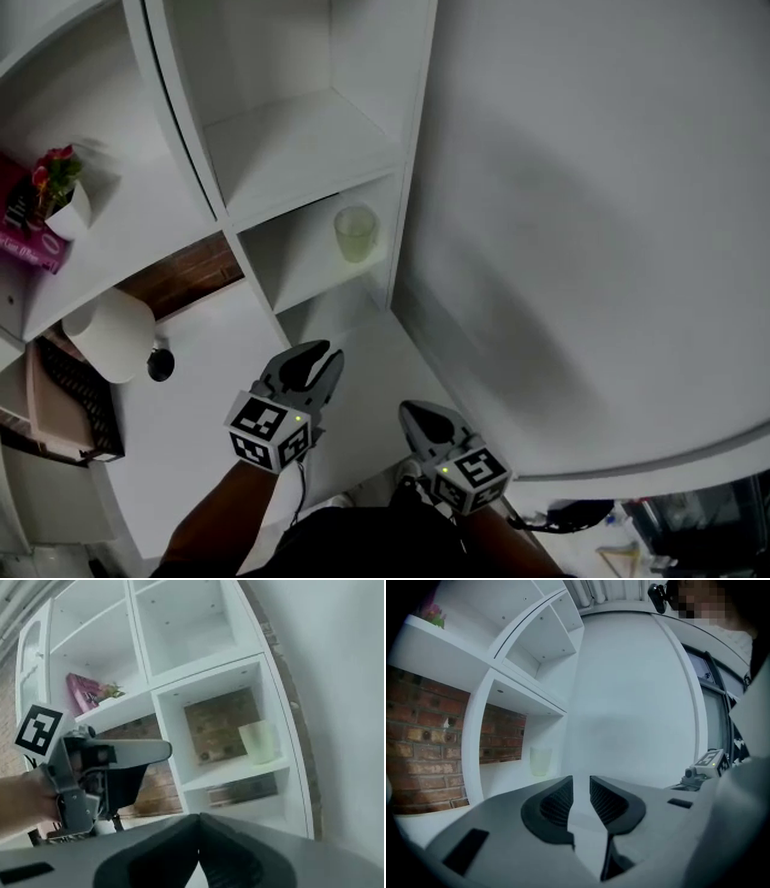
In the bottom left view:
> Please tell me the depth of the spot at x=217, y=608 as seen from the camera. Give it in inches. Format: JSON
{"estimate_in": 21.5}
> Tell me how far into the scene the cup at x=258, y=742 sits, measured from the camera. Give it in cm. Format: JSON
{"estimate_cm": 36.3}
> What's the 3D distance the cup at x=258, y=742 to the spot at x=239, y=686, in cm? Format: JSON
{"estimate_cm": 23.5}
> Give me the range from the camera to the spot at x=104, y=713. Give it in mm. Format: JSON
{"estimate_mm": 467}
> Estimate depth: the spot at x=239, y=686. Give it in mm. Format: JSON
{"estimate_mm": 522}
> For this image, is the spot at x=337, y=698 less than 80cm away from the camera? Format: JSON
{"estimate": true}
